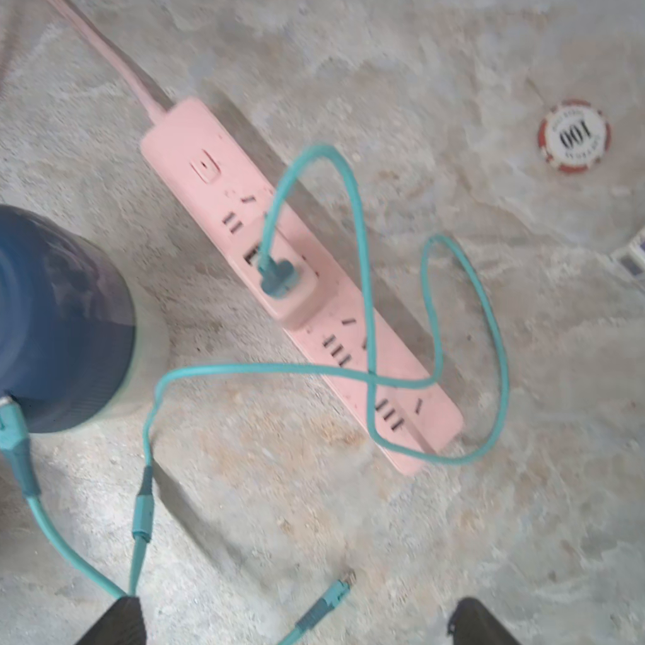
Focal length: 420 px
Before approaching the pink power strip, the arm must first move 5.8 cm left and 8.3 cm up.
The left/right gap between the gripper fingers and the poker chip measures 16.8 cm right.
